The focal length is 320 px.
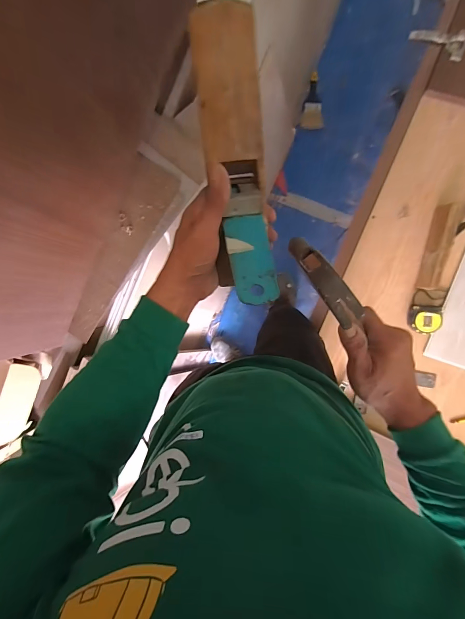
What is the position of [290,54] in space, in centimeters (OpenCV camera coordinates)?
(20.2, -89.0, 115.6)

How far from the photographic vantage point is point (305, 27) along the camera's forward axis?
3.907ft

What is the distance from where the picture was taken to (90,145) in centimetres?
53.2

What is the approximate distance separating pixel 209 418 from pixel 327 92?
1545 mm

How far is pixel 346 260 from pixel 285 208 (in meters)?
0.661

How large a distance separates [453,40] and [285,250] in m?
0.778

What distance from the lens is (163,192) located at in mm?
774

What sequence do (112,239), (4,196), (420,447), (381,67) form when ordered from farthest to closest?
(381,67) > (112,239) > (4,196) > (420,447)

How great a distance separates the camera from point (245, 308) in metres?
1.438

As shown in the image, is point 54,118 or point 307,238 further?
point 307,238

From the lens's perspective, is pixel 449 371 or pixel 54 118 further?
pixel 449 371

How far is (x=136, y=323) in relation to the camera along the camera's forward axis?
0.343m

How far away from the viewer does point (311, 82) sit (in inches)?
54.87

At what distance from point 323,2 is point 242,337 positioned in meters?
1.325

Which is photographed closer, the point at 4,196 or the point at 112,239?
the point at 4,196

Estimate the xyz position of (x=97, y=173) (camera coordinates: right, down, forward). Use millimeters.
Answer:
(-247, -247, 580)

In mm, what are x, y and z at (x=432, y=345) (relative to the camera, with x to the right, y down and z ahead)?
(490, 92, 791)

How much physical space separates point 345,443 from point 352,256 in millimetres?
582

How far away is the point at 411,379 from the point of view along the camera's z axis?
15.25 inches

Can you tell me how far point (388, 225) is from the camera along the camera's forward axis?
0.788 meters

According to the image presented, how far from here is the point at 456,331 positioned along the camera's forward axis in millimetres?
791

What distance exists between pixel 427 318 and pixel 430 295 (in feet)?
0.255

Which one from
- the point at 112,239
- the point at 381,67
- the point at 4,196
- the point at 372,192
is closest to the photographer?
the point at 4,196
